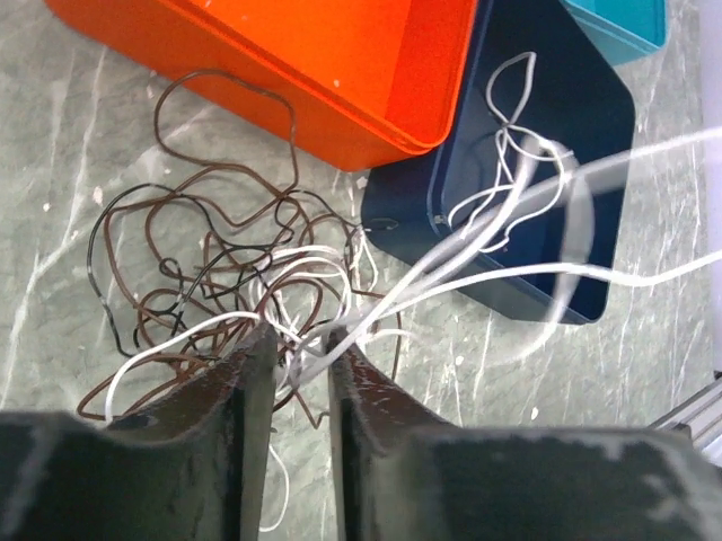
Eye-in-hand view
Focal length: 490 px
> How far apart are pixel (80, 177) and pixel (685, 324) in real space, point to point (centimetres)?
Straight line: 66.6 cm.
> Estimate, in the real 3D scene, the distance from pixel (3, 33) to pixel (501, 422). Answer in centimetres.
Around 37.2 cm, point to point.
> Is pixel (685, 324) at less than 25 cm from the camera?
No
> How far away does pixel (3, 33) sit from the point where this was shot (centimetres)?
About 17.2 cm from the camera.
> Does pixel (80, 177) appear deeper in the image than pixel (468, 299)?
No
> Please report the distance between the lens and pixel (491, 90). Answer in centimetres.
Depth: 36.2 cm.
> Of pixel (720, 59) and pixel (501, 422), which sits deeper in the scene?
Pixel (720, 59), I'd say.
